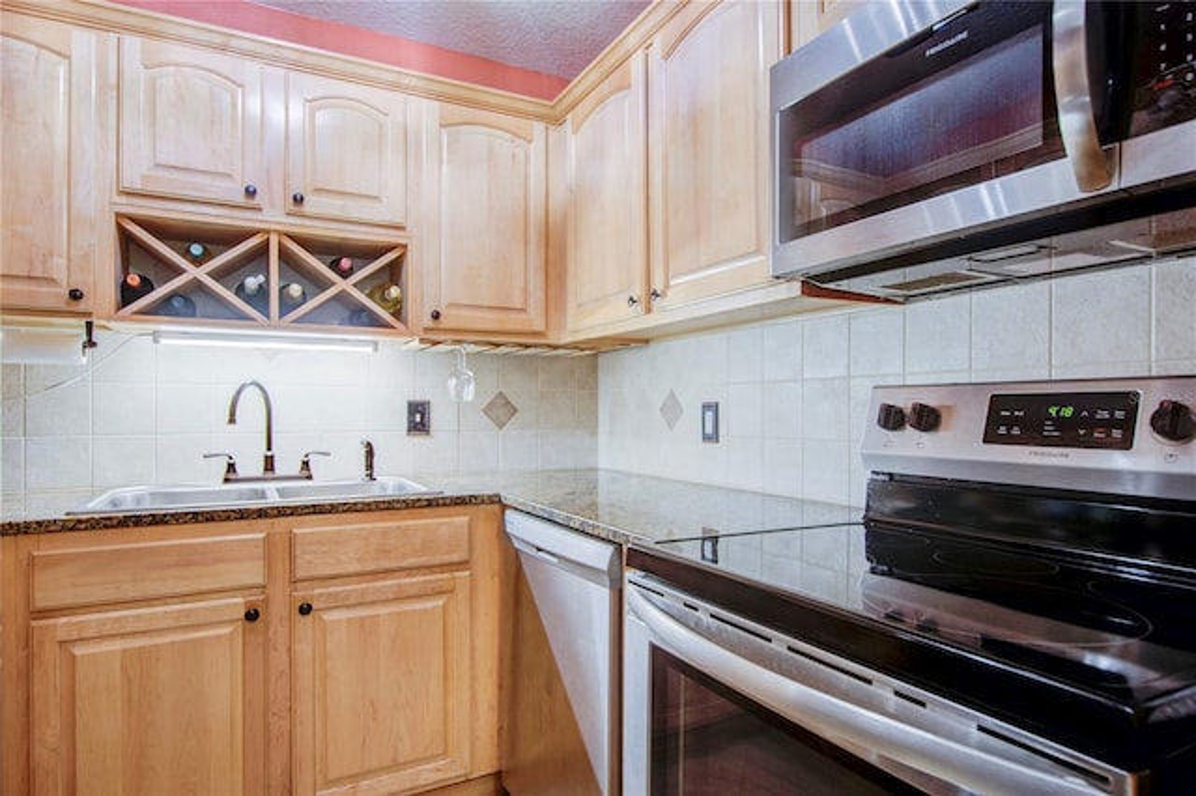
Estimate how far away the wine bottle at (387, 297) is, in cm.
210.7
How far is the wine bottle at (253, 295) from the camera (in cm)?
200.2
